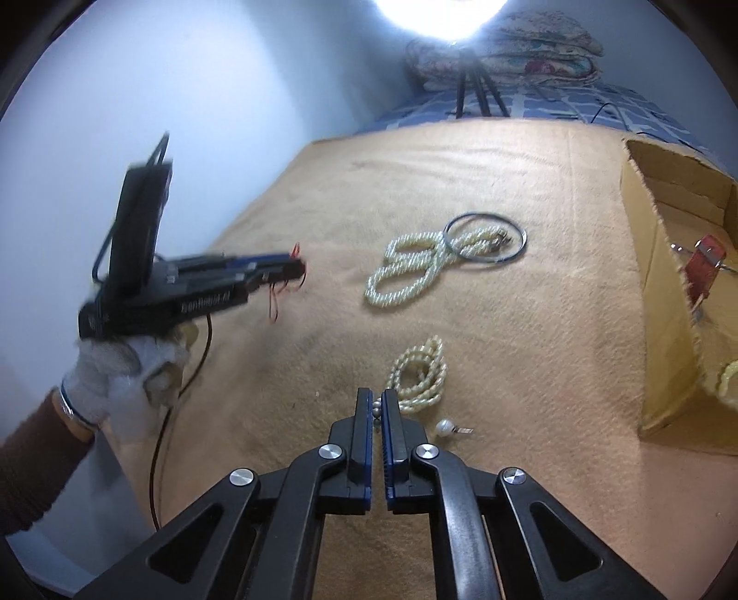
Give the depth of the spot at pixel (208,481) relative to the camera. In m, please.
0.172 m

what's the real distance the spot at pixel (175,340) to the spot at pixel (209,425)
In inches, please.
3.4 in

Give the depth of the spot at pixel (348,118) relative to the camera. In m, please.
0.666 m

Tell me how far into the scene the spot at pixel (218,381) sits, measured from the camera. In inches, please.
9.2 in

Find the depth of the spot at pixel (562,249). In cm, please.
17.8 cm

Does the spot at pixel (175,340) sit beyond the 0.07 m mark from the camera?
yes

